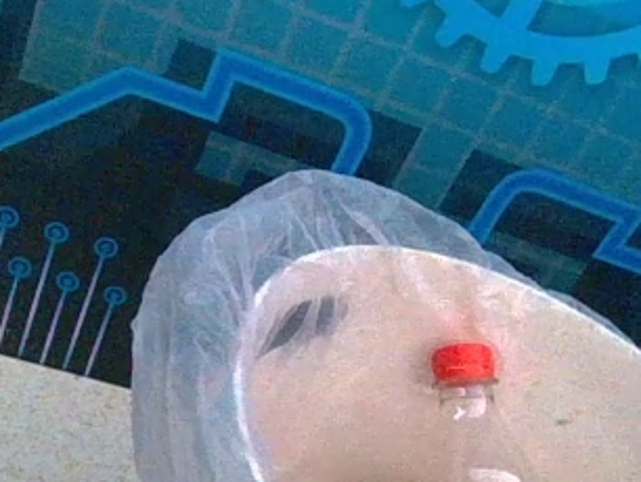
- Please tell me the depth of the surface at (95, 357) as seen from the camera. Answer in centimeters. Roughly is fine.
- Estimated at 64 centimeters.
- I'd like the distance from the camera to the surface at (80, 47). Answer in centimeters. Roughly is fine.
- It's 51 centimeters away.
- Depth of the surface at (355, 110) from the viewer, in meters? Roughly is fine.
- The surface at (355, 110) sits about 0.56 meters away.
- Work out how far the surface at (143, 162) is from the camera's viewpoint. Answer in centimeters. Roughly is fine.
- Roughly 56 centimeters.
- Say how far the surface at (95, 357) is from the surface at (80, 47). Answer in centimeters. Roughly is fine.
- Around 25 centimeters.
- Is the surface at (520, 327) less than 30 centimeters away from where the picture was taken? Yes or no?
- No
